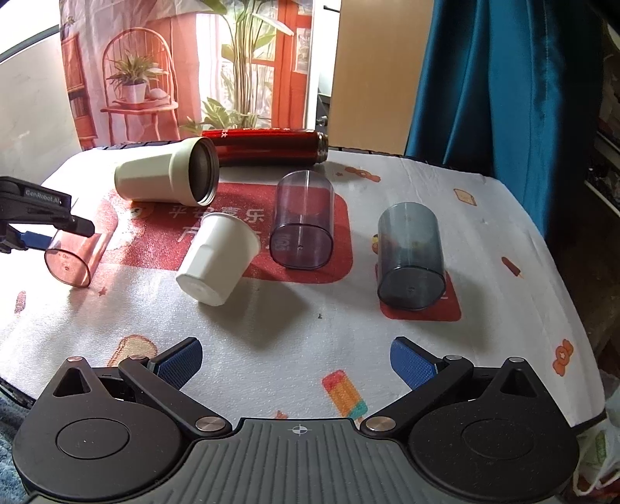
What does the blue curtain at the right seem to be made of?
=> fabric
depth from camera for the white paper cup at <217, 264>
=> 0.229 m
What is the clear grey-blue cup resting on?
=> the printed white tablecloth
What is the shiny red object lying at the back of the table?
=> a flask
